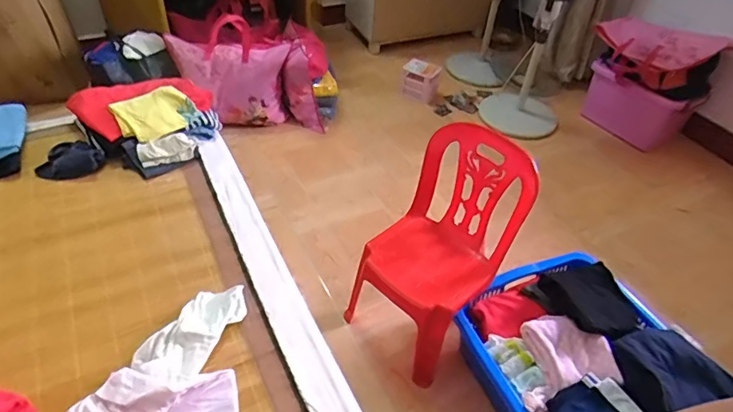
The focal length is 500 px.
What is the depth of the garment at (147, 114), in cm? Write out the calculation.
Edge pixels: (116, 122), (188, 97)
Physical size ≈ 19.3 cm
Size in pixels = √((188 − 116)² + (122 − 97)²) = 76 px
Depth = focal length × physical size / size in pixels = 500 × 19.3 / 76 = 127.0 cm
